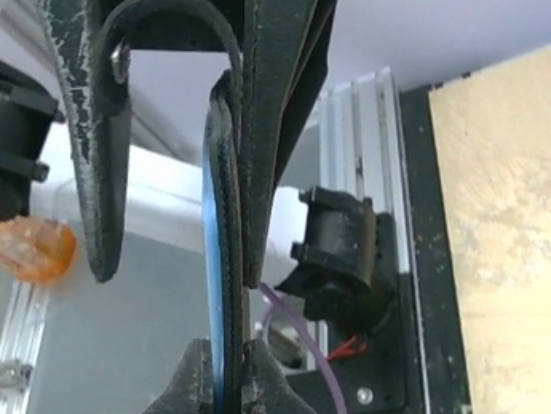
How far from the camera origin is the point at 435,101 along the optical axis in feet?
2.263

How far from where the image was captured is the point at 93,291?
805mm

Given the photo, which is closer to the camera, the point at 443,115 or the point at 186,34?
the point at 186,34

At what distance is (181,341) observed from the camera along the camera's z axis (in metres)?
0.679

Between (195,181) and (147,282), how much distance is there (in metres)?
0.354

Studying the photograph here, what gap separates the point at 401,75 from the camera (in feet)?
2.420

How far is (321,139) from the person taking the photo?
74.3cm

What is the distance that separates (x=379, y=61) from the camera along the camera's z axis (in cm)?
72.8

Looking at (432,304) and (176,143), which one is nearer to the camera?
(432,304)

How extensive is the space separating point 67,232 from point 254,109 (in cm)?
77.1

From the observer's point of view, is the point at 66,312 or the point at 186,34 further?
the point at 66,312

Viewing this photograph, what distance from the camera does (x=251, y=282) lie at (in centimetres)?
14.1

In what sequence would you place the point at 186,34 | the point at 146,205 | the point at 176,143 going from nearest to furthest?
the point at 186,34
the point at 146,205
the point at 176,143

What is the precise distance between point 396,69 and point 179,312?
0.367 meters

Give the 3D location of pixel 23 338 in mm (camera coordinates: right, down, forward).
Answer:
(-348, 179, 829)

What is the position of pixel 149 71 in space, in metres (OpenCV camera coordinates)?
(-0.148, -0.157, 0.747)

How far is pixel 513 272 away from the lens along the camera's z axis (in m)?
0.540

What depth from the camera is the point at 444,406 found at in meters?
0.510

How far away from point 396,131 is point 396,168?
0.050 m

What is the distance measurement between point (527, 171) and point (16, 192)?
0.437 m

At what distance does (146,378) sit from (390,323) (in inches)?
11.27

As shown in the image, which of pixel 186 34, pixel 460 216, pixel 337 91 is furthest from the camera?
pixel 337 91

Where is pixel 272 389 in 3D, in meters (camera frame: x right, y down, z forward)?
(-0.001, 0.031, 0.105)
